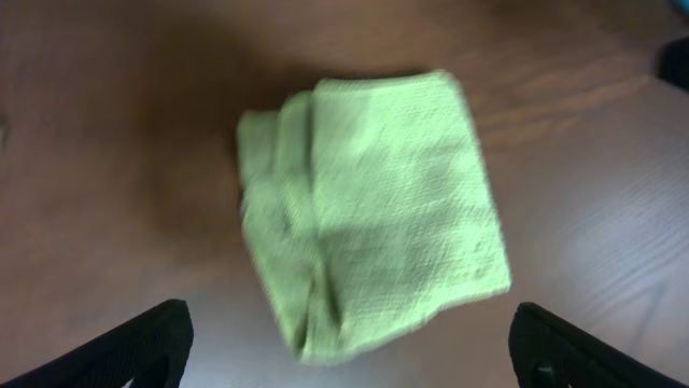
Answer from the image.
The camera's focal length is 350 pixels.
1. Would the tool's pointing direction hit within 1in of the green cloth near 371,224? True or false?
false
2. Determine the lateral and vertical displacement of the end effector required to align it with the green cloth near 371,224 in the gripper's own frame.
right: 0.6in / down: 1.6in
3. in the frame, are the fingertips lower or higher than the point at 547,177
lower
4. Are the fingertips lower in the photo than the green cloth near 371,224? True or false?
true
